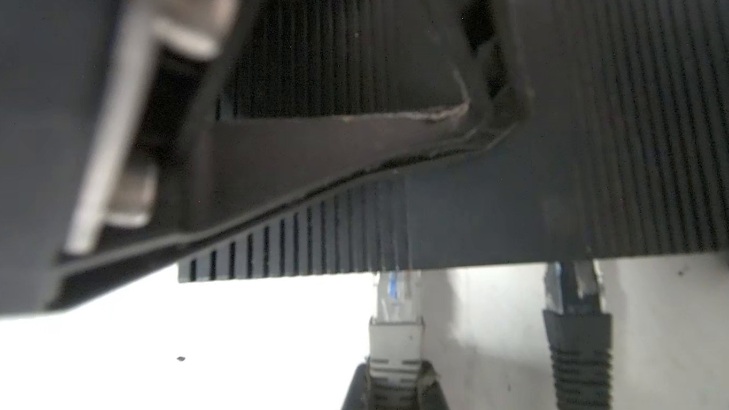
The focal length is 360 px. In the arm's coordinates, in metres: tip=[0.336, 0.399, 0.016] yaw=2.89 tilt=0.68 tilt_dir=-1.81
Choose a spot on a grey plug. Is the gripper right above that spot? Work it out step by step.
Grey plug: pixel (396, 329)
Going straight down, the gripper lands at: (389, 378)
Offset right in the image ~ 0.002 m
Offset up in the image ~ 0.014 m
Image right, in the arm's axes = (cos(yaw), sin(yaw)) = (cos(2.89), sin(2.89)) = (-0.969, 0.249)
Image up, in the arm's axes = (-sin(yaw), cos(yaw)) = (-0.249, -0.969)
Move = offset right * image right + offset up * image up = 0.002 * (-0.969, 0.249) + 0.014 * (-0.249, -0.969) = (-0.005, -0.013) m
Target = tip + move = (0.336, 0.399) + (-0.005, -0.013) = (0.331, 0.386) m
Length of the move = sqrt((-0.005)**2 + (-0.013)**2) = 0.014 m
Lined up (within 0.02 m)? 0.014 < 0.02, so yes
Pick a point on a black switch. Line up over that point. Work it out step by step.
Black switch: pixel (660, 107)
Going straight down, the gripper lands at: (389, 378)
Offset right in the image ~ 0.062 m
Offset up in the image ~ 0.059 m
Image right, in the arm's axes = (cos(yaw), sin(yaw)) = (cos(2.89), sin(2.89)) = (-0.969, 0.249)
Image up, in the arm's axes = (-sin(yaw), cos(yaw)) = (-0.249, -0.969)
Move = offset right * image right + offset up * image up = 0.062 * (-0.969, 0.249) + 0.059 * (-0.249, -0.969) = (-0.075, -0.042) m
Target = tip + move = (0.336, 0.399) + (-0.075, -0.042) = (0.261, 0.357) m
Length of the move = sqrt((-0.075)**2 + (-0.042)**2) = 0.086 m
Lined up already (within 0.02 m)? 0.086 >= 0.02, so no
